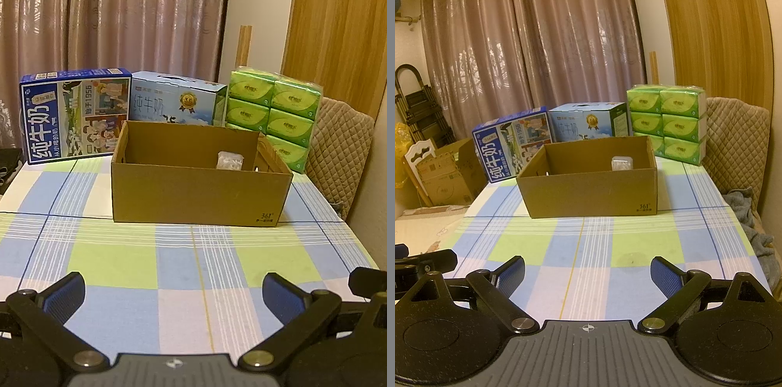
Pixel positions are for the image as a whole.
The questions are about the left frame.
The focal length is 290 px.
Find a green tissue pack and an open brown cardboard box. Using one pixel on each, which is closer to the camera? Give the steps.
Green tissue pack: pixel (274, 113), depth ≈ 74.2 cm
Open brown cardboard box: pixel (196, 195), depth ≈ 52.0 cm
Compare the depths: 52.0 < 74.2
Answer: open brown cardboard box
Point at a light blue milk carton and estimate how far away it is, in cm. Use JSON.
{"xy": [177, 100], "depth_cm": 72.2}
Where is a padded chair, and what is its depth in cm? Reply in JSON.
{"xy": [340, 152], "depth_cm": 94.5}
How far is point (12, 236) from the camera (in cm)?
48.1
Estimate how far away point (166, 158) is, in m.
0.70
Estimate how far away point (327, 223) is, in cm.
60.3
